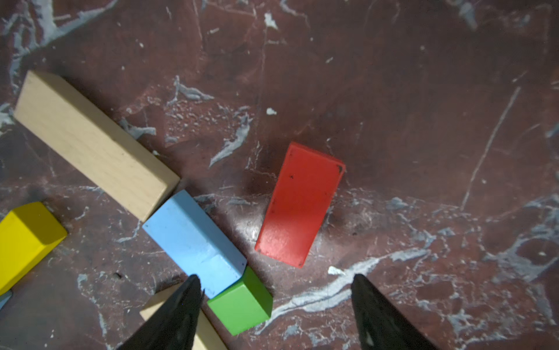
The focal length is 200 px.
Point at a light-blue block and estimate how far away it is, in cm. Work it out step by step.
Pixel: (183, 230)
Edge pixels: (161, 206), (233, 282)
Size in the image = √((233 − 161)² + (282 − 206)²) = 105 px
Physical size ≈ 6.0 cm
Depth = focal length × physical size / size in the image = 200 × 6.0 / 105 = 11.4 cm
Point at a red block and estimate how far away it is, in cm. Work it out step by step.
Pixel: (311, 173)
Edge pixels: (277, 259), (319, 152)
Size in the image = √((319 − 277)² + (259 − 152)²) = 115 px
Physical size ≈ 6.1 cm
Depth = focal length × physical size / size in the image = 200 × 6.1 / 115 = 10.6 cm
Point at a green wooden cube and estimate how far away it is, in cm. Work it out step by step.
Pixel: (241, 306)
Edge pixels: (229, 287), (259, 323)
Size in the image = √((259 − 229)² + (323 − 287)²) = 47 px
Physical size ≈ 3.0 cm
Depth = focal length × physical size / size in the image = 200 × 3.0 / 47 = 12.8 cm
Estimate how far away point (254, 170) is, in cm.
11.7
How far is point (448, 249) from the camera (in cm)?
11.6
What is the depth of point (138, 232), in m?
0.137
